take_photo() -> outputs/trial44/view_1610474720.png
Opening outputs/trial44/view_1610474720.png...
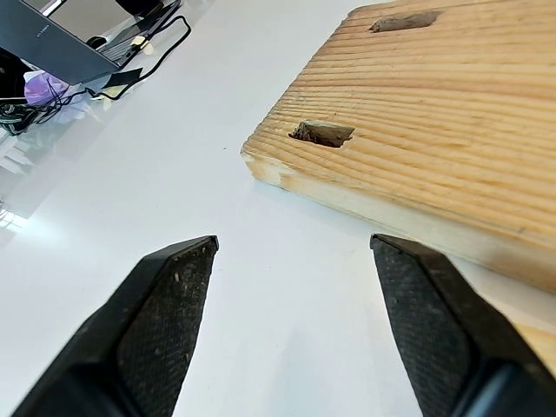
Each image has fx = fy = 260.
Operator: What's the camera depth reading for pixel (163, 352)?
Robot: 2.5 inches.
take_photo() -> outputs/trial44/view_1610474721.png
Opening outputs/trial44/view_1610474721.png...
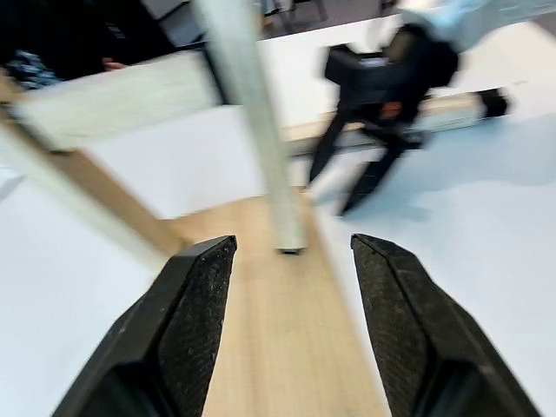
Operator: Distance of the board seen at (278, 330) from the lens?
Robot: 7.9 inches.
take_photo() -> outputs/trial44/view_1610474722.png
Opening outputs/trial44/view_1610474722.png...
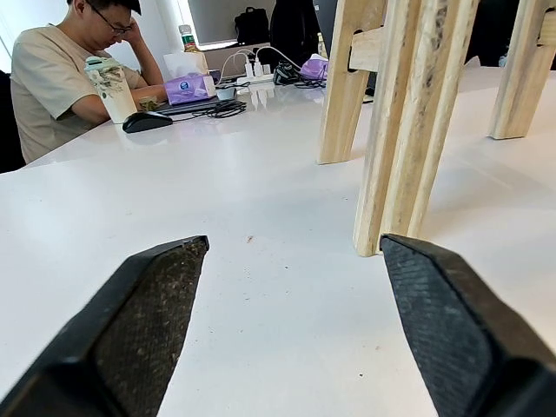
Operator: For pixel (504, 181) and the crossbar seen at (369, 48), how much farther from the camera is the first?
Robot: 1.6 inches.
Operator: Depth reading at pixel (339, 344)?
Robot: 5.1 inches.
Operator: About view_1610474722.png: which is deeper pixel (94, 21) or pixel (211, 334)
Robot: Pixel (94, 21).
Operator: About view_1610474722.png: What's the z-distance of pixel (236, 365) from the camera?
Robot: 5.0 inches.
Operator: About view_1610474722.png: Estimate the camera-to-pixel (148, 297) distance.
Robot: 2.6 inches.
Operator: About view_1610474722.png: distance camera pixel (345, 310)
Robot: 5.8 inches.
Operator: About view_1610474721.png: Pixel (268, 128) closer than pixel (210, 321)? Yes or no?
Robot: No.
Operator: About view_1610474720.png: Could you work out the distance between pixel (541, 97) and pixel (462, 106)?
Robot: 1.1 inches.
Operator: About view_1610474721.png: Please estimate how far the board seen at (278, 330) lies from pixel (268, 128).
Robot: 5.7 inches.
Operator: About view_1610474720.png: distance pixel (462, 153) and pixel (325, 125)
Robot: 2.9 inches.
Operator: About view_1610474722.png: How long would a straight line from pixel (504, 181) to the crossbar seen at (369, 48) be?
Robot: 6.8 inches.
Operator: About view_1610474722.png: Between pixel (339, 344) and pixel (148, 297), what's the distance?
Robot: 3.8 inches.
